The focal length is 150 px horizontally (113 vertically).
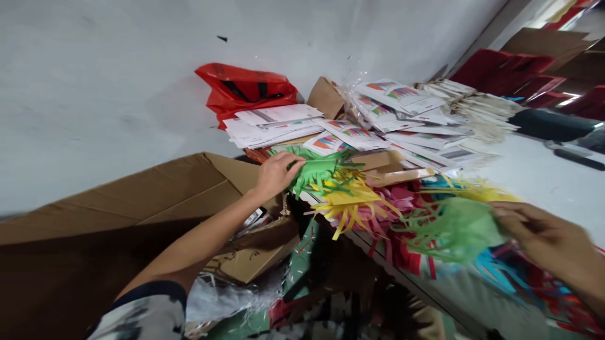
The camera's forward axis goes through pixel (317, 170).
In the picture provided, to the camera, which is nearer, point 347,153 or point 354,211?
point 354,211

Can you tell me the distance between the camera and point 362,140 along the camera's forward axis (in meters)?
0.481

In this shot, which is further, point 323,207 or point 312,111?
point 312,111

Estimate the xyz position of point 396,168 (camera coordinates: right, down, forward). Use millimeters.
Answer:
(261, -11, 492)

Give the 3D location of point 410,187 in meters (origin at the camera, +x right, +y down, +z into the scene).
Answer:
(0.275, 0.067, 0.440)

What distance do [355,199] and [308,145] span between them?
0.304m

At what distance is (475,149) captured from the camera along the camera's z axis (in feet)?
1.653

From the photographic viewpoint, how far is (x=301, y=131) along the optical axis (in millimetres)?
544

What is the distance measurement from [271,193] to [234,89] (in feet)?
1.559

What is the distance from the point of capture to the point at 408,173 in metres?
0.380

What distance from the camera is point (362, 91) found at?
51.0 centimetres

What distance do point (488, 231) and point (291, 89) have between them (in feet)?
2.639

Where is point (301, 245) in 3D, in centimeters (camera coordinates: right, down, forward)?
(-11.4, 68.6, 102.7)

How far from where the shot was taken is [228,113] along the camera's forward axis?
511 mm

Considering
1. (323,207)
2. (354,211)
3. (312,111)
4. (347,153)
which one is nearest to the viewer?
(354,211)

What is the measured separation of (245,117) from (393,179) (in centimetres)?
53.6

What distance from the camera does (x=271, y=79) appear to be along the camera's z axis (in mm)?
452

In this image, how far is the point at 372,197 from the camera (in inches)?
14.13

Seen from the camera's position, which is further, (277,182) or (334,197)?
(334,197)

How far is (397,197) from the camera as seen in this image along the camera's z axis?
1.293ft

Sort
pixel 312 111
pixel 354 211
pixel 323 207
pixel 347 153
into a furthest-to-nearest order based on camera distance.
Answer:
pixel 312 111 > pixel 347 153 > pixel 323 207 > pixel 354 211

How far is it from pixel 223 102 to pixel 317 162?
39.8cm

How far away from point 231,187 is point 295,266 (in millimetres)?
783
